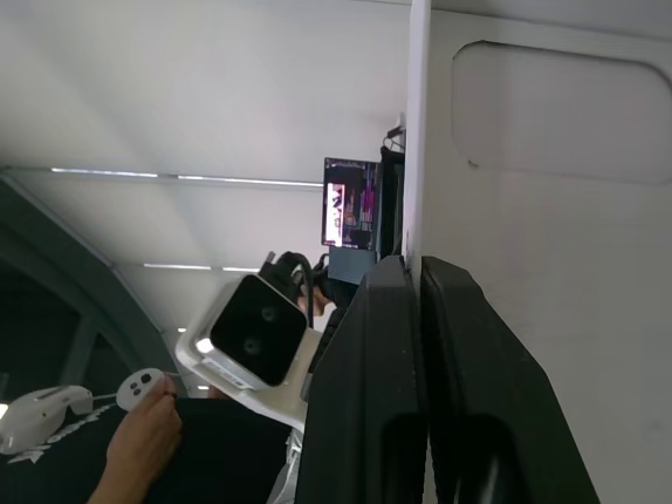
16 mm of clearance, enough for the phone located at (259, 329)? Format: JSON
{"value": false}
